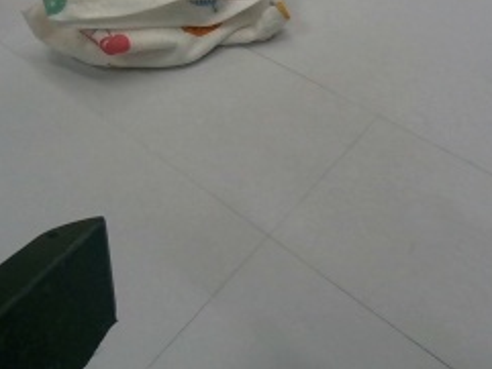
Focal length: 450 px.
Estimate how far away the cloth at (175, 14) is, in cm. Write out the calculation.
Physical size ~ 16.2 cm
Edges: (25, 14), (288, 14)
Apparent size = 288 - 25 = 263 px
Distance from the camera = focal length * physical size / apparent size = 450 * 16.2 / 263 = 27.7 cm
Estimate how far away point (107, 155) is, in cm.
24.5
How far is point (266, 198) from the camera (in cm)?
22.2
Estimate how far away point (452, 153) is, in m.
0.226
